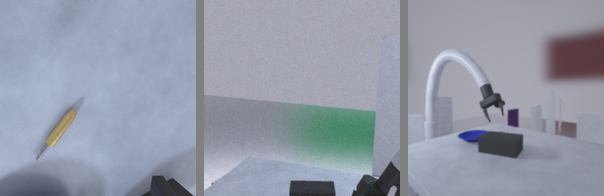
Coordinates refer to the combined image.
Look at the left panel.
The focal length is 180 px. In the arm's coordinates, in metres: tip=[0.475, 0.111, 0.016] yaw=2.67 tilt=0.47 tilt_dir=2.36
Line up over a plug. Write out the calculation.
Plug: pixel (58, 132)
Going straight down, the gripper lands at: (28, 117)
Gap right in the image ≈ 0.021 m
Gap up in the image ≈ -0.015 m
Image right, in the arm's axes = (cos(yaw), sin(yaw)) = (cos(2.67), sin(2.67)) = (-0.891, 0.454)
Image up, in the arm's axes = (-sin(yaw), cos(yaw)) = (-0.454, -0.891)
Move = gap right × image right + gap up × image up = 0.021 × (-0.891, 0.454) + (-0.015) × (-0.454, -0.891) = (-0.012, 0.023) m
Target = tip + move = (0.475, 0.111) + (-0.012, 0.023) = (0.463, 0.134) m
Distance to move = √((-0.012)² + 0.023²) = 0.026 m
Already lined up (within 0.02 m)? 0.026 ≥ 0.02, so no
